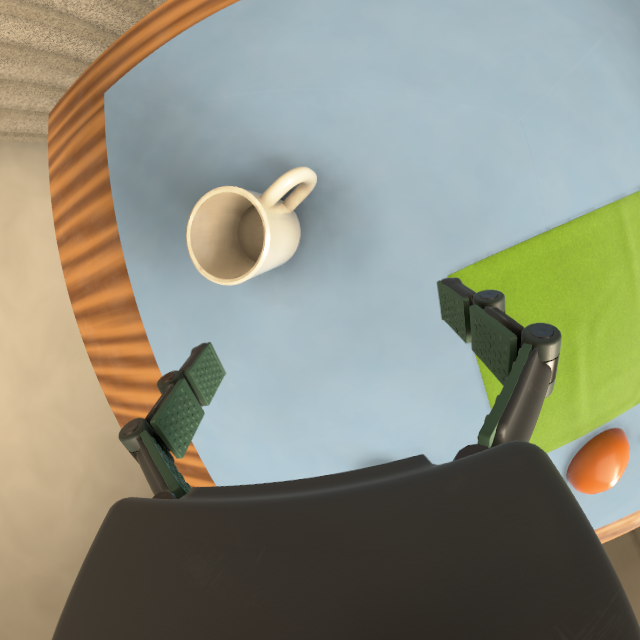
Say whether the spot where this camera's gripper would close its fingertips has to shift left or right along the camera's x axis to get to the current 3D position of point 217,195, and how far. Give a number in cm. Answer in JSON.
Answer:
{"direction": "left", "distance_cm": 7.3}

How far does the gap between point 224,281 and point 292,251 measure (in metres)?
0.068

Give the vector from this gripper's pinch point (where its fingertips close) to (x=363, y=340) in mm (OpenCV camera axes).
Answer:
(36, 12, 90)

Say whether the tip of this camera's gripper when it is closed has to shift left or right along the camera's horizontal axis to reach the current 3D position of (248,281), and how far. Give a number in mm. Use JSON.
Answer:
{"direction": "left", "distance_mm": 70}

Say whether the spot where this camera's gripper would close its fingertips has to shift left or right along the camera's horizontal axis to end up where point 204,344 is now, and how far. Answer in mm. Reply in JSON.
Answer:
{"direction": "left", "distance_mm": 73}

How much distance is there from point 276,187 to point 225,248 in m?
0.083

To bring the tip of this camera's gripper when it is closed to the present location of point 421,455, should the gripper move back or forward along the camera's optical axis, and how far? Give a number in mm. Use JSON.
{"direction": "back", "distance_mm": 120}

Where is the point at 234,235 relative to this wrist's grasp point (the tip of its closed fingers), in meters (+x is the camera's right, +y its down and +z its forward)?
(-0.079, -0.082, 0.079)

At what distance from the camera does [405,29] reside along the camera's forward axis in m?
0.162

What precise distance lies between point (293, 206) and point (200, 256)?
8.2 centimetres

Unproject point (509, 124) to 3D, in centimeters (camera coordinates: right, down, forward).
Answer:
(15.7, -16.2, 17.1)

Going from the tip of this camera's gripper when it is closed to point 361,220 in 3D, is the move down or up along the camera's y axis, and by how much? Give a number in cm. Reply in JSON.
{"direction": "up", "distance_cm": 8.7}

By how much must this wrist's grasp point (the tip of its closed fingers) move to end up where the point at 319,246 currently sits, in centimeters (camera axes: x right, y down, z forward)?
(-0.3, -6.8, 7.5)

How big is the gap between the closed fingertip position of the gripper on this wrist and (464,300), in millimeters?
80

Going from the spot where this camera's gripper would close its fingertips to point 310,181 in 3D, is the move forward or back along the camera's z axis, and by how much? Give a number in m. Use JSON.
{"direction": "forward", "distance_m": 0.021}

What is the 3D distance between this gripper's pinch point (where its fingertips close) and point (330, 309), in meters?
0.091

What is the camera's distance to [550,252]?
0.193 meters

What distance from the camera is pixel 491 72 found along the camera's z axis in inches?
6.22

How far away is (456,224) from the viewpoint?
0.211 m

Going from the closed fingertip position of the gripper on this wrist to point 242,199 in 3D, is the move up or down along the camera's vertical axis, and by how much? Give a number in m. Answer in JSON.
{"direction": "up", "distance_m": 0.101}
